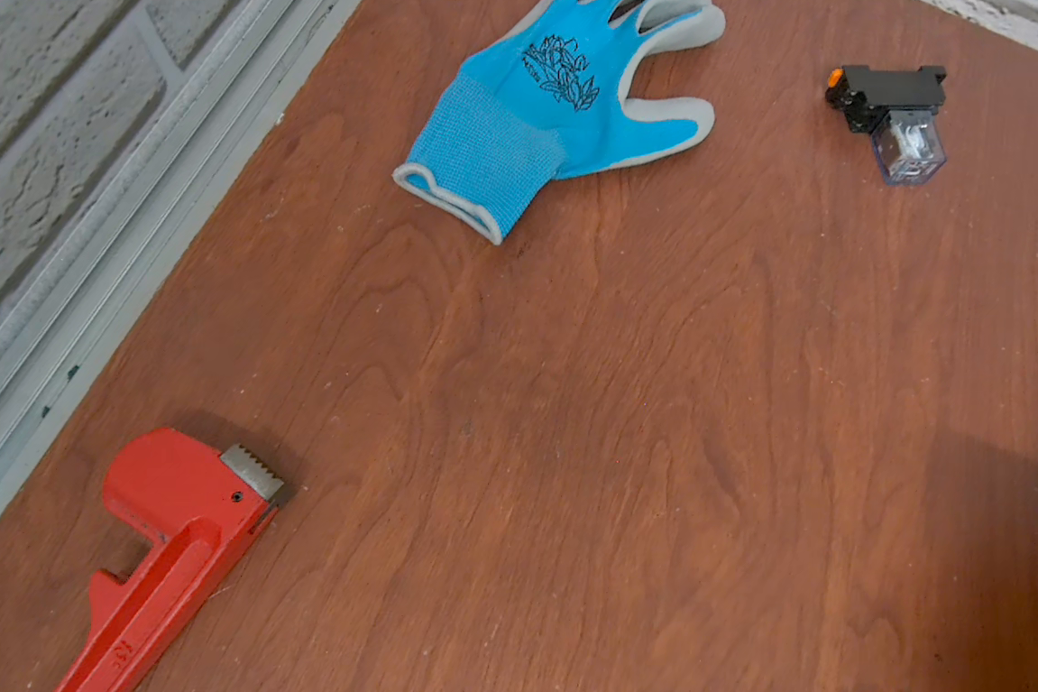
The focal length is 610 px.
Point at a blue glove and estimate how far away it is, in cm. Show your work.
Position in the image: (528, 123)
Edges: (520, 21), (596, 171)
Size in pixels = √((596 − 520)² + (171 − 21)²) = 168 px
Real size ≈ 9.1 cm
Depth = focal length × real size / size in pixels = 610 × 9.1 / 168 = 33.0 cm
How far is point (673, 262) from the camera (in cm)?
33.1
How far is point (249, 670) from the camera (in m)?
0.236
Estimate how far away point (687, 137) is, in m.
0.346
